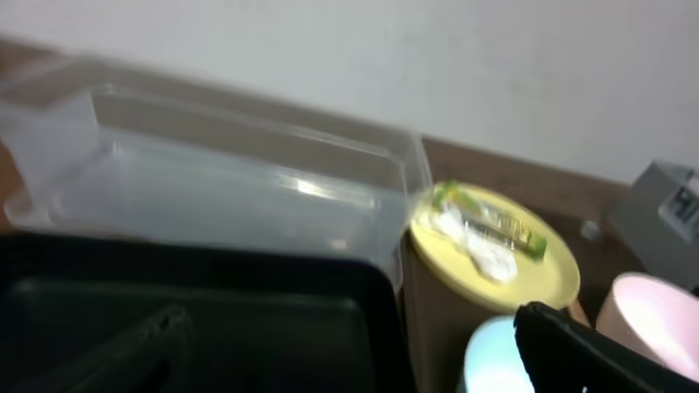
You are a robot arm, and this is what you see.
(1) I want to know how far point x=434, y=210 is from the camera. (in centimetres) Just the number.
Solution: 39.9
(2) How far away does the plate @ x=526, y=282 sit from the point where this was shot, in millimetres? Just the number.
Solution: 355
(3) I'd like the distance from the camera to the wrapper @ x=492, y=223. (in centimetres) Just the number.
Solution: 41.2
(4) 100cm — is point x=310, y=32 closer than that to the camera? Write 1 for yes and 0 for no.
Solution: 1
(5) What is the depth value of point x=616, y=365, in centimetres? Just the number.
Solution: 6.1
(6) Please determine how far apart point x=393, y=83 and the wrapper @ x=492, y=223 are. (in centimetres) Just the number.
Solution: 28.0
